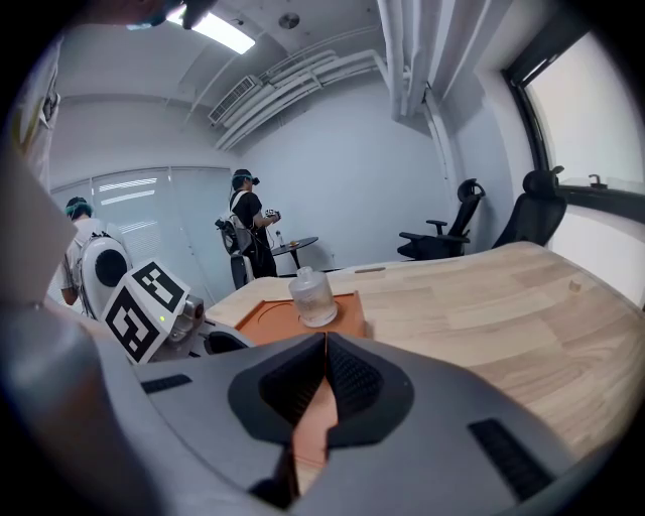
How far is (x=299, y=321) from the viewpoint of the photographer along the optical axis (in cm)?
26.8

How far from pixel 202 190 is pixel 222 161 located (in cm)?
67.8

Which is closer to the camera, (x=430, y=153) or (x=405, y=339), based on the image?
(x=405, y=339)

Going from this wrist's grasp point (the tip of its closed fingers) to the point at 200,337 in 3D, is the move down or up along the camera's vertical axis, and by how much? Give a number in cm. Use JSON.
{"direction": "down", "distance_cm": 4.1}

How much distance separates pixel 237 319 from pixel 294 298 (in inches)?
14.51

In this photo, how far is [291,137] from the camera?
6.291 ft

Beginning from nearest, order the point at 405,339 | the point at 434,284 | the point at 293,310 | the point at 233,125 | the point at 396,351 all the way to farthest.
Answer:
the point at 396,351 < the point at 405,339 < the point at 293,310 < the point at 434,284 < the point at 233,125

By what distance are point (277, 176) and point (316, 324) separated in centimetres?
250.5

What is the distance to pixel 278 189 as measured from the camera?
2.27 metres

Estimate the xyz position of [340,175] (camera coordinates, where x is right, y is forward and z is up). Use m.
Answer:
(0.213, 1.901, 1.088)

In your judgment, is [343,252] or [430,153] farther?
[343,252]

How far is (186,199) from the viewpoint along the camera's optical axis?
1.62 metres

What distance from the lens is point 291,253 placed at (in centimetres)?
206.7

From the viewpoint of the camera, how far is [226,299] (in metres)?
0.67

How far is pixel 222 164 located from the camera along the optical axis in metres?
2.05

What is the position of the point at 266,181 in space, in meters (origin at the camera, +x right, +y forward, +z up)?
(-0.956, 2.293, 1.243)

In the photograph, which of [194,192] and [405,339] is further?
[194,192]

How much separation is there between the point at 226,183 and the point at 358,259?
2489mm

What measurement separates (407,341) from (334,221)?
2040 mm

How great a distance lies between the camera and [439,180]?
1478 millimetres

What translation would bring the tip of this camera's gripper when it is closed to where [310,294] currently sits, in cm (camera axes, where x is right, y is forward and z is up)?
(-1.4, 12.3, -0.6)

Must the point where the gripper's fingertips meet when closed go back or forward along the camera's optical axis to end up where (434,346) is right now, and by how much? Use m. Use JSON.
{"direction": "forward", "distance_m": 0.092}

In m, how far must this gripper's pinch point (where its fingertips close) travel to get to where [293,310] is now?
0.22

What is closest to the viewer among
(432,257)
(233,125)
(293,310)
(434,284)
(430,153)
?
(293,310)

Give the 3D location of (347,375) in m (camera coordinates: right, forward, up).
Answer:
(0.014, 0.080, -0.074)

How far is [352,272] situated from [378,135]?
1.93 meters

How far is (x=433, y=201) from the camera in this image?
158.7 centimetres
